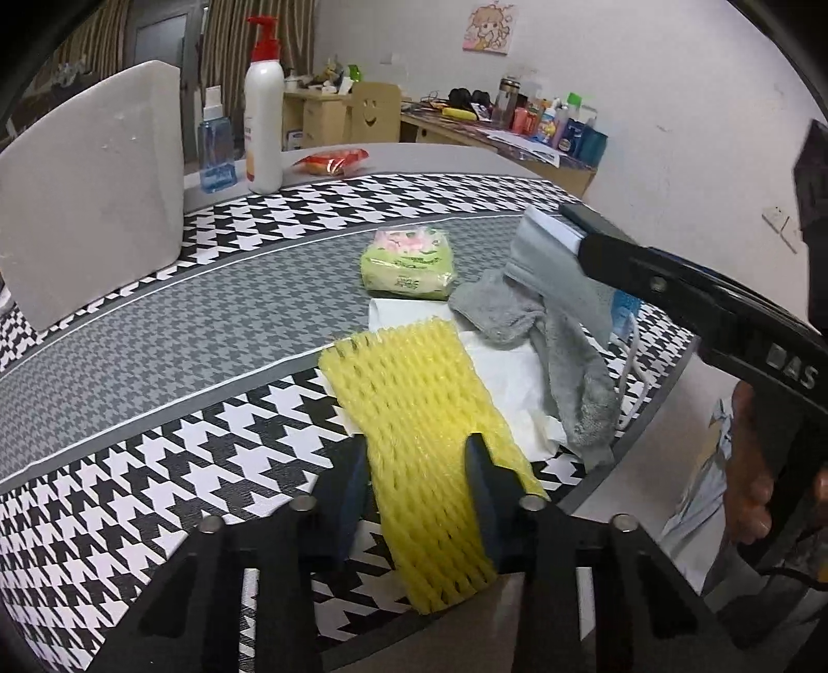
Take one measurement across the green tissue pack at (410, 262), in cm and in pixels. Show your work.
True size ≈ 5.9 cm
Opposite edges: (359, 260), (454, 264)
Size in pixels = sqrt((454 - 359)^2 + (264 - 260)^2) = 95 px
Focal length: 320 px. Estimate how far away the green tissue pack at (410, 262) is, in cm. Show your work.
Distance = focal length * true size / size in pixels = 320 * 5.9 / 95 = 19.9 cm
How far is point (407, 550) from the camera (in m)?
0.096
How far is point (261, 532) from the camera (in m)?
0.066
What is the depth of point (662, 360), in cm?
21.1
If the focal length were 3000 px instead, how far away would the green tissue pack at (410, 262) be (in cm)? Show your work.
Distance = focal length * true size / size in pixels = 3000 * 5.9 / 95 = 186.3 cm
